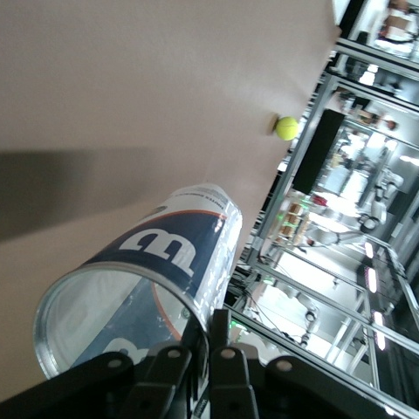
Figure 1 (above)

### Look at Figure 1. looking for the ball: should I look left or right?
right

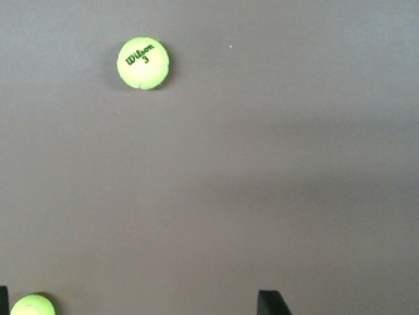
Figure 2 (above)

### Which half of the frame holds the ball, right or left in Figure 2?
left

